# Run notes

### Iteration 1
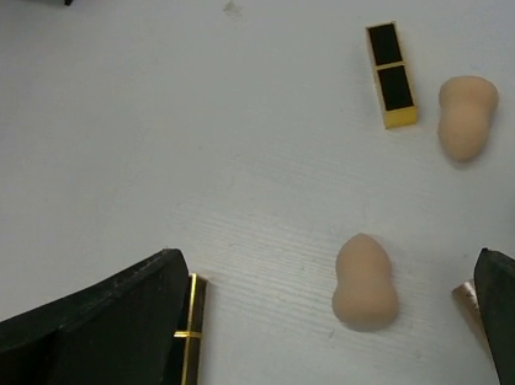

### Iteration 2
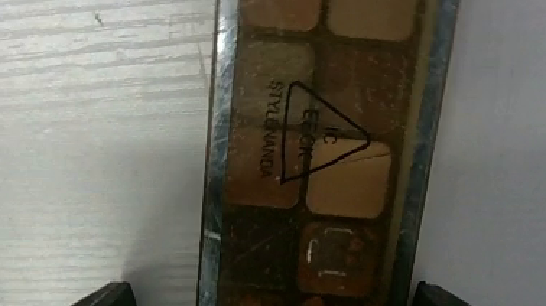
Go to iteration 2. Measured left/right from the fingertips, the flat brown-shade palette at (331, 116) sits 1.4 cm to the right.
